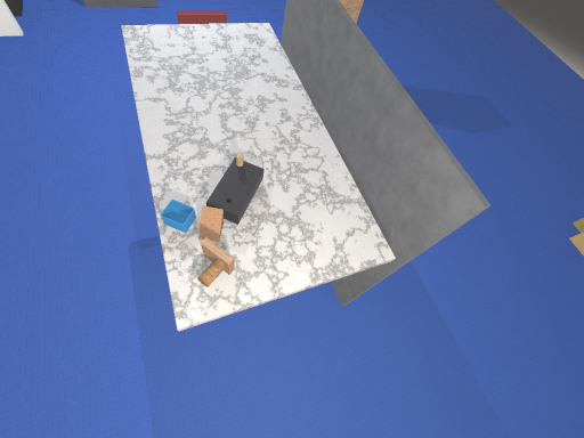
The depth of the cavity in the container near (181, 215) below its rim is 4.7 cm.
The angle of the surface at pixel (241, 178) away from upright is 90°.
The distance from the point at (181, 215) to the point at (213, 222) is 11.6 cm.
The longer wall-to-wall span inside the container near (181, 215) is 7.0 cm.
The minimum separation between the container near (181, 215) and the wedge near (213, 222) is 2.5 cm.
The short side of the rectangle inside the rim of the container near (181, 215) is 5.9 cm.
